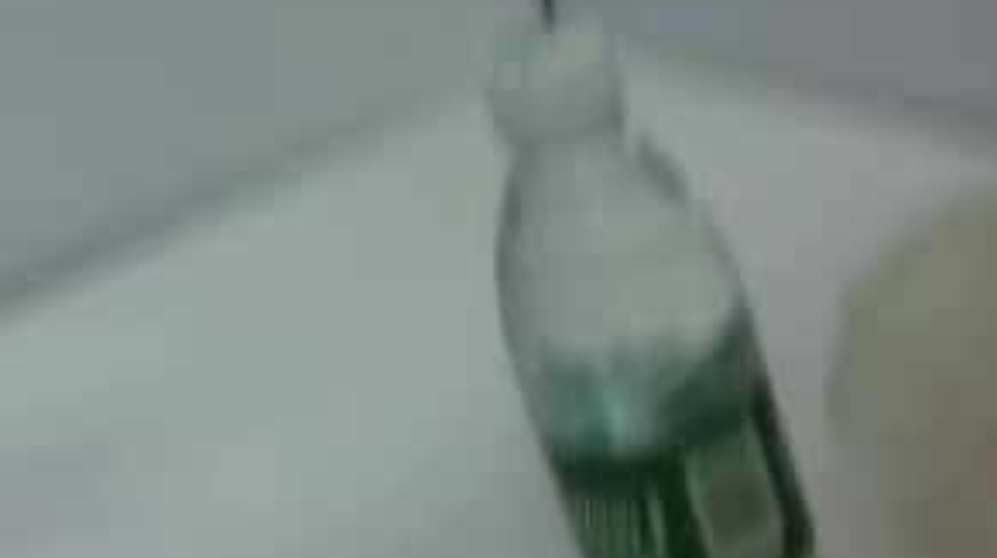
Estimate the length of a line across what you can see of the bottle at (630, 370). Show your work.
Actual size ≈ 5.5 cm
Opposite edges: (530, 404), (751, 330)
Size in the image = √((751 - 530)² + (404 - 330)²) = 233 px
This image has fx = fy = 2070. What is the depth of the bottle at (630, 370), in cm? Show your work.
Depth = focal length × actual size / size in the image = 2070 × 5.5 / 233 = 48.9 cm
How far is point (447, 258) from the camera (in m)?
0.846
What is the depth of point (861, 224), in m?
0.752
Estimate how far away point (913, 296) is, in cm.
58.7
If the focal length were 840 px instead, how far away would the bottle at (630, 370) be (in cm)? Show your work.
Depth = focal length × actual size / size in the image = 840 × 5.5 / 233 = 19.8 cm
